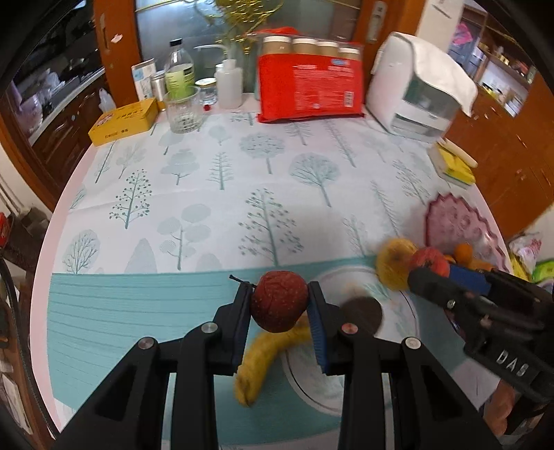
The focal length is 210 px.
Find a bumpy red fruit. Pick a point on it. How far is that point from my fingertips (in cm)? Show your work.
Where the fingertips would meet: at (275, 290), depth ≈ 13.1 cm
Bumpy red fruit: at (279, 299), depth ≈ 10.2 cm
Ahead = object depth - fingertip depth = 10.2 - 13.1 = -2.9 cm
Right of the fingertips ≈ 0.2 cm
Down from the fingertips ≈ -0.3 cm
Straight-line distance = √(ahead² + right² + down²) = √((-2.9)² + 0.2² + (-0.3)²) = 2.9 cm
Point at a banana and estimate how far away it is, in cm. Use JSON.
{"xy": [266, 345], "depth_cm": 19.3}
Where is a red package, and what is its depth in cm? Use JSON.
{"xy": [298, 86], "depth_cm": 36.6}
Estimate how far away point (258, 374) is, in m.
0.179
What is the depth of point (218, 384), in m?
0.192
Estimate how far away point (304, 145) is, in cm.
39.7
